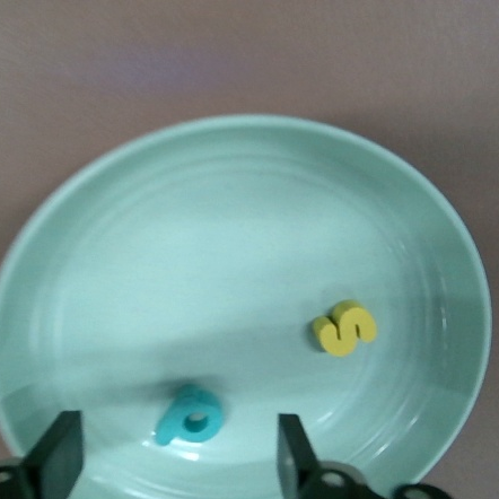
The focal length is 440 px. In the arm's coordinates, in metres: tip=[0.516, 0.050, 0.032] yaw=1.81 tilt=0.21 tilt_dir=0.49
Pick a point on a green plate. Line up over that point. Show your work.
Green plate: pixel (238, 191)
Where the gripper would land: (182, 380)
Error right in the picture ≈ 0.025 m
Error up in the picture ≈ 0.085 m
Picture right, in the arm's axes = (cos(yaw), sin(yaw)) = (cos(1.81), sin(1.81)) = (-0.237, 0.972)
Picture up, in the arm's axes = (-sin(yaw), cos(yaw)) = (-0.972, -0.237)
Move = error right × picture right + error up × picture up = 0.025 × (-0.237, 0.972) + 0.085 × (-0.972, -0.237) = (-0.089, 0.004) m
Target = tip + move = (0.516, 0.050) + (-0.089, 0.004) = (0.427, 0.054) m
Length of the move = √((-0.089)² + 0.004²) = 0.089 m
Lined up already (within 0.02 m)? 0.089 ≥ 0.02, so no
